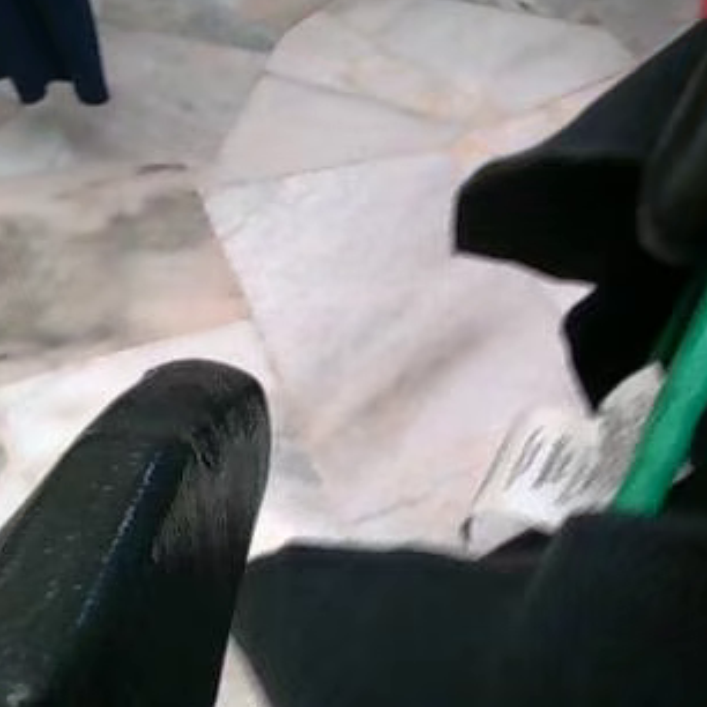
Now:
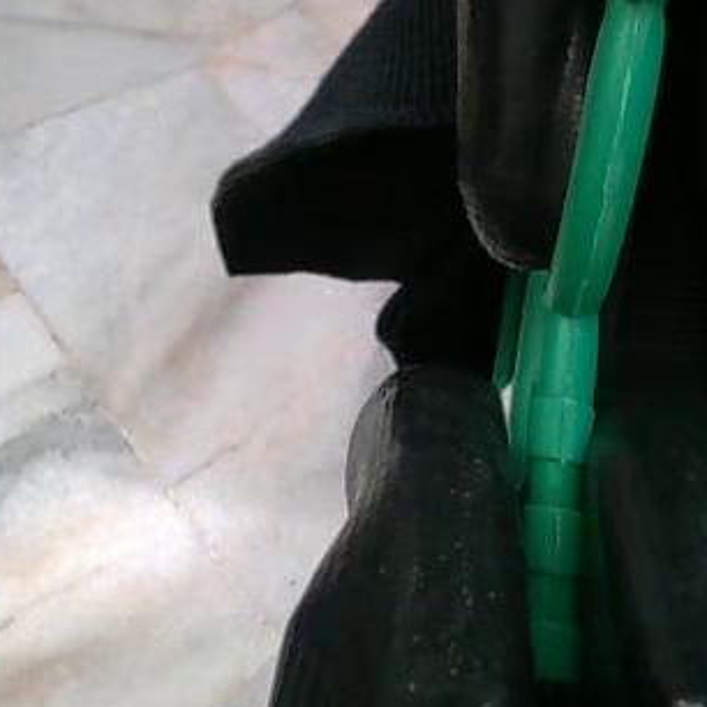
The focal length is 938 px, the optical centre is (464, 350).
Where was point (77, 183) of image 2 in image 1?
[319, 232]
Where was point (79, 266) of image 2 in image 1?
[306, 307]
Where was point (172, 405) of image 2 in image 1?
[363, 449]
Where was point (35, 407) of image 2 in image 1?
hidden
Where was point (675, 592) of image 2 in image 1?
on the gripper
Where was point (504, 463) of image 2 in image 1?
on the gripper
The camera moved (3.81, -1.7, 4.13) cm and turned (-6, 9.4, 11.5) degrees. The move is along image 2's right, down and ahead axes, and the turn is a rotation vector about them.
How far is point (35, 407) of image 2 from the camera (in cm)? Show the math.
In image 1: hidden, so can't triangulate
Estimated depth ≈ 95.5 cm
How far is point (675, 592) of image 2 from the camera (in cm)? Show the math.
In image 1: it moves with the camera, so can't triangulate
Estimated depth ≈ 6.1 cm
